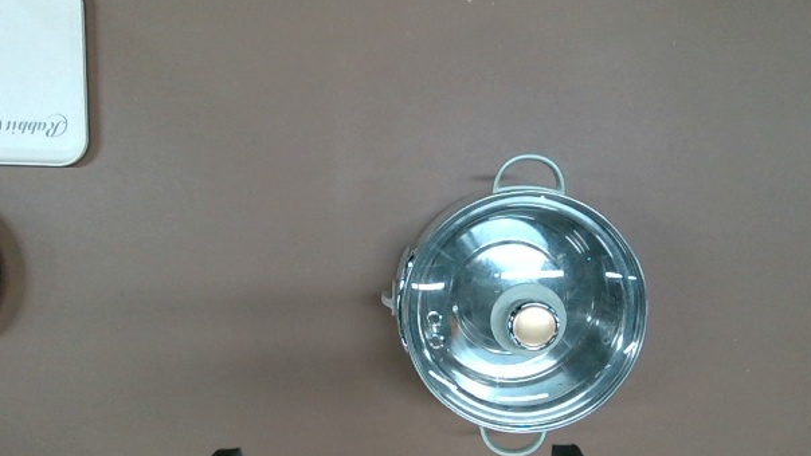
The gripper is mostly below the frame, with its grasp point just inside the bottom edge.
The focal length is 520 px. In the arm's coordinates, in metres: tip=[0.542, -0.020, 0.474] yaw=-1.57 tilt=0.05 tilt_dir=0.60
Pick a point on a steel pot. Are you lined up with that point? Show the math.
Steel pot: at (517, 301)
Spot straight below the gripper: (429, 292)
Gap right in the image ≈ 0.082 m
Gap up in the image ≈ 0.003 m
Image right, in the arm's axes = (cos(yaw), sin(yaw)) = (cos(-1.57), sin(-1.57)) = (0.001, -1.000)
Image up, in the arm's axes = (-sin(yaw), cos(yaw)) = (1.000, 0.001)
Move = gap right × image right + gap up × image up = 0.082 × (0.001, -1.000) + 0.003 × (1.000, 0.001) = (0.003, -0.082) m
Goal = tip + move = (0.542, -0.020) + (0.003, -0.082) = (0.545, -0.102) m
Distance to move = √(0.003² + (-0.082)²) = 0.082 m
Lined up (within 0.02 m)? 0.082 ≥ 0.02, so no
